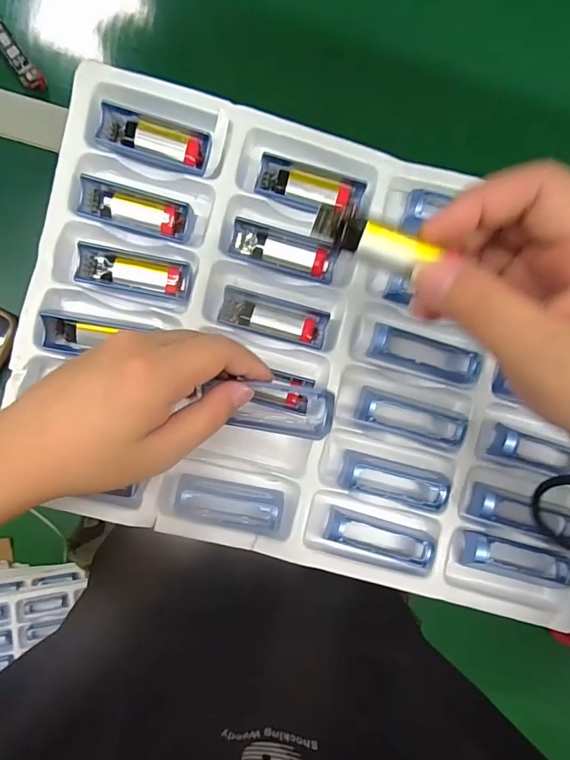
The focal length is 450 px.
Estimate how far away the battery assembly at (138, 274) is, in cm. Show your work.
Endpoints: (80, 263), (186, 282)
Physical size ≈ 7.8 cm
Size in pixels = sqrt((186 - 80)^2 + (282 - 263)^2) = 108 px
Distance = focal length * physical size / size in pixels = 450 * 7.8 / 108 = 32.5 cm
